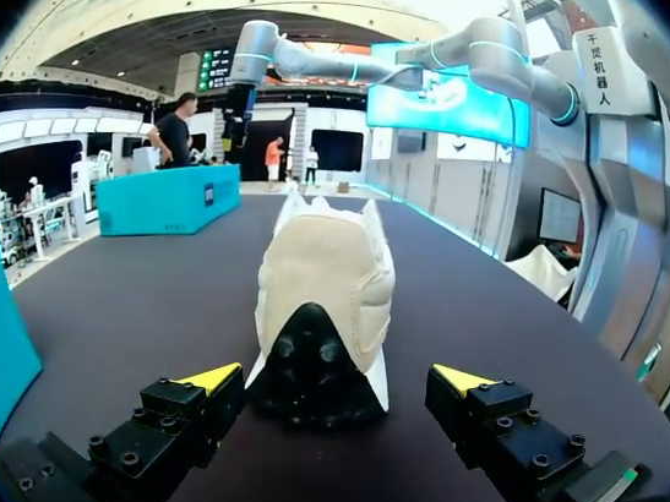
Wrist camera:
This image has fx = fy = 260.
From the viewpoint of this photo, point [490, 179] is 322 cm away.
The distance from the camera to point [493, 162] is 312 cm.
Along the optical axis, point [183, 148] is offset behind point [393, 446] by 195 cm.
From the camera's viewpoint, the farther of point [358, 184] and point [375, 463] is point [358, 184].
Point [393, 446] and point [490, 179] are 401 cm apart.
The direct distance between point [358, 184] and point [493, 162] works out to 490 cm.
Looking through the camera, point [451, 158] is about 415 cm away.
